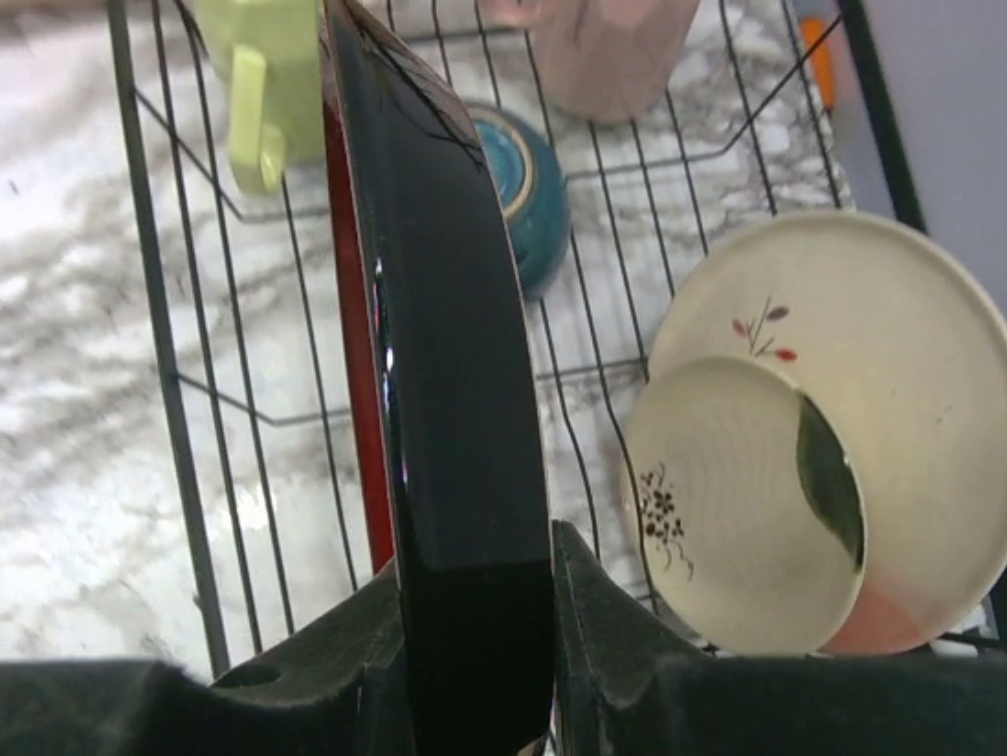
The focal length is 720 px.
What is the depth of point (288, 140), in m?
0.369
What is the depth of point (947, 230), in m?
0.435
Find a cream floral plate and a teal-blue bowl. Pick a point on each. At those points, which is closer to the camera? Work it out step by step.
Cream floral plate: pixel (846, 301), depth ~ 31.8 cm
Teal-blue bowl: pixel (523, 166), depth ~ 35.2 cm
Comparison: 31.8 < 35.2
Answer: cream floral plate
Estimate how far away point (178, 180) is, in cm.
41.4
